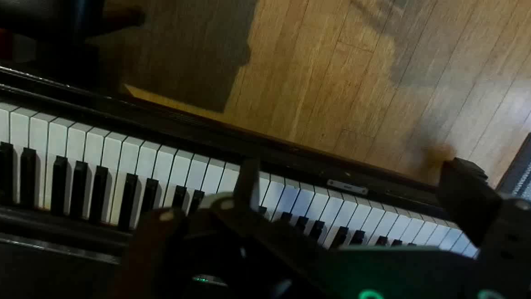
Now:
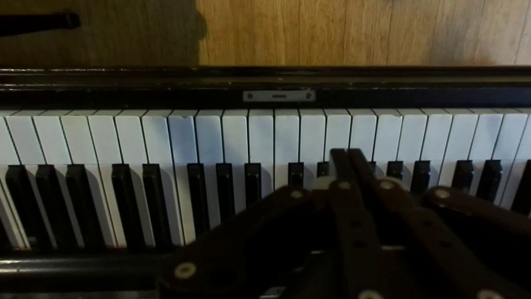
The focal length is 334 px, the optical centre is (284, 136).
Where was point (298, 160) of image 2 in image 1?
[346, 226]
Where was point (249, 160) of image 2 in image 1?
[319, 219]
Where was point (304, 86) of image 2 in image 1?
[363, 185]
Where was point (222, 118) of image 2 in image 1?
[315, 193]
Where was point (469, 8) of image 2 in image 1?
[451, 108]
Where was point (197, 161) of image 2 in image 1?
[289, 212]
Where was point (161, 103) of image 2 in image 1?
[278, 171]
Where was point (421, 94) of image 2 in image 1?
[423, 207]
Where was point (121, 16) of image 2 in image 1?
[182, 26]
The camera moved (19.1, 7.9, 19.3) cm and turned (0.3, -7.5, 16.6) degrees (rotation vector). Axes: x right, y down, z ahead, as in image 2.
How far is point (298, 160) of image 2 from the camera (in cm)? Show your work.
Match in image 1: (346, 226)
Lens distortion: small
Corrected for the turn = (346, 226) rotated by (-0.3, 7.5, -16.6) degrees = (417, 203)
Shift in x = 417 − 298 = 119 px
Pixels from centre = 417 − 284 = 133 px
Depth = (focal length × move right − pixels from centre × move ahead) ÷ shift = (334 × 19.1 − 133 × 19.3) ÷ 119 = (6379.4 − 2566.9) ÷ 119 = 3812.5 ÷ 119 = 32.0 cm
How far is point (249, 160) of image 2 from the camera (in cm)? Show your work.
Match in image 1: (319, 219)
Lens distortion: small
Corrected for the turn = (319, 219) rotated by (-0.3, 7.5, -16.6) degrees = (387, 203)
Shift in x = 387 − 249 = 138 px
Pixels from centre = 387 − 284 = 103 px
Depth = (focal length × move right − pixels from centre × move ahead) ÷ shift = (334 × 19.1 − 103 × 19.3) ÷ 138 = (6379.4 − 1987.9) ÷ 138 = 4391.5 ÷ 138 = 31.8 cm
